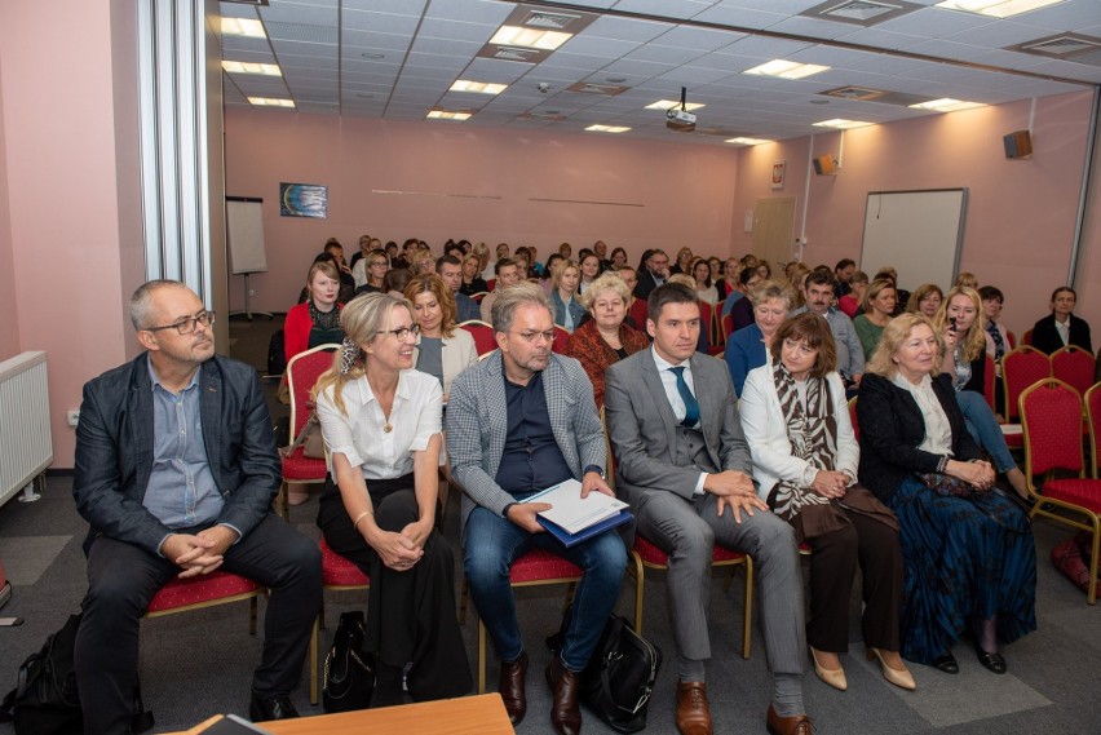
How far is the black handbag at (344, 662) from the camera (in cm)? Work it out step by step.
Edge pixels: (348, 611), (348, 711)
True size ≈ 33.9 cm
Size in pixels = 711 − 611 = 100 px
Focal length ≈ 750 px
Depth = focal length × true size / size in pixels = 750 × 33.9 / 100 = 254.2 cm
